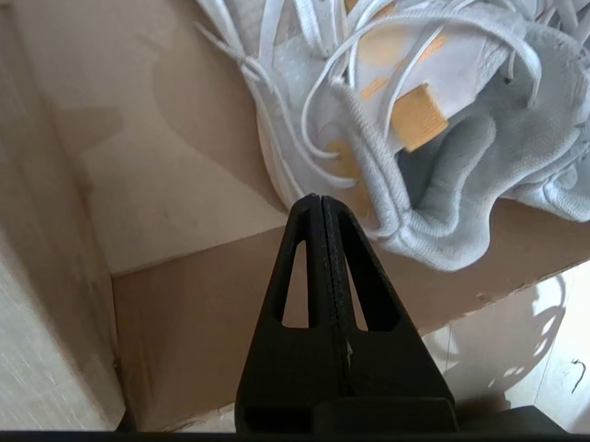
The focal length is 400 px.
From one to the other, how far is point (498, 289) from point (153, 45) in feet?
0.772

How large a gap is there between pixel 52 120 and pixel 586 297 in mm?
645

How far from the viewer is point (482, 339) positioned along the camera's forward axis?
49.2 cm

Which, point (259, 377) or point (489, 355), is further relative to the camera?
point (489, 355)

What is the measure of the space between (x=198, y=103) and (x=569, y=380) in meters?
0.735

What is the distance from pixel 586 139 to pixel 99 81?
0.766ft

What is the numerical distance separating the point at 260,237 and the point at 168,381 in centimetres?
12.7

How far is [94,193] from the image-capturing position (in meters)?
0.233

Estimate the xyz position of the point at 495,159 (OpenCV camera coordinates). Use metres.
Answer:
(0.095, -0.029, 0.190)

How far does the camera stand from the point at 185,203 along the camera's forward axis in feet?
0.847

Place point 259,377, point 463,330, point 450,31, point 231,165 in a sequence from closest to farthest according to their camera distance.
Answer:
point 259,377 < point 450,31 < point 231,165 < point 463,330

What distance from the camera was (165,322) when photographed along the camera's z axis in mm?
218

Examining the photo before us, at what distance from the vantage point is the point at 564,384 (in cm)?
64.8

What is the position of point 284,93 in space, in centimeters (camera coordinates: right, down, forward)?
(-0.5, -5.5, 17.1)

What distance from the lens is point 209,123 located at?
0.242 m

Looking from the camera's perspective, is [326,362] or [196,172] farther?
[196,172]

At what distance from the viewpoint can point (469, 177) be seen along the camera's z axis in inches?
7.78

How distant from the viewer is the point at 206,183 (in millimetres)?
258

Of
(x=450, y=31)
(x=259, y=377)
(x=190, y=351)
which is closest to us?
(x=259, y=377)

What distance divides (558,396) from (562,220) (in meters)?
0.566

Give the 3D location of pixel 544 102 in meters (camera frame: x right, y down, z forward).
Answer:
(0.102, -0.049, 0.164)

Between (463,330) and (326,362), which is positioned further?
(463,330)

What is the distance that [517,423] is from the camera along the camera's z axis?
1.666 feet
